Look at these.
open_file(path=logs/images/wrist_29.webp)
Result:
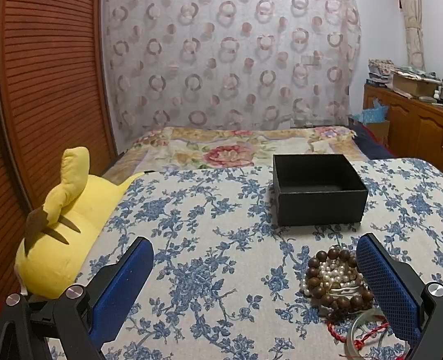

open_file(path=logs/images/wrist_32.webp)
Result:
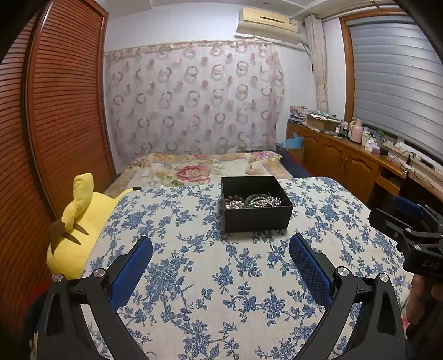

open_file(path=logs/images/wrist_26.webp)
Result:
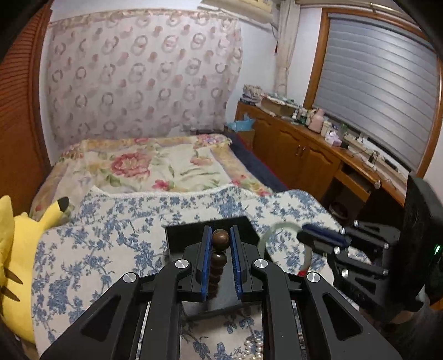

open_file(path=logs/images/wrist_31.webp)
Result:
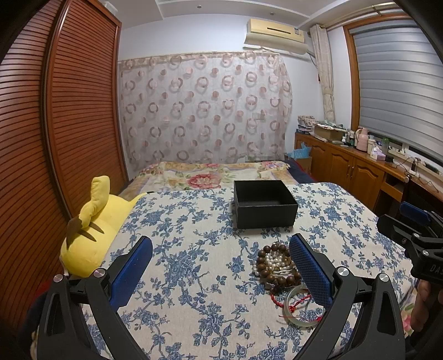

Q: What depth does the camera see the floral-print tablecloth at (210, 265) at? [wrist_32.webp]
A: 0.253 m
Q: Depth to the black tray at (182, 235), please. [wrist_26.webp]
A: 0.239 m
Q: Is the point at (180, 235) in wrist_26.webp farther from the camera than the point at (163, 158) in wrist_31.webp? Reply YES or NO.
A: NO
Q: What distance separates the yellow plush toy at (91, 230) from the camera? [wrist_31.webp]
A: 0.445 m
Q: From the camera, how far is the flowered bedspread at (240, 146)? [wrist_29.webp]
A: 1.376 m
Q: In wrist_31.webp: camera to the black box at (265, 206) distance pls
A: 0.325 m
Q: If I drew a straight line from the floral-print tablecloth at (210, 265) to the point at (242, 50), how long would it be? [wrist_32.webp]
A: 2.348 m
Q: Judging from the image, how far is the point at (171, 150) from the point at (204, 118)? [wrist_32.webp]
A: 0.587 m
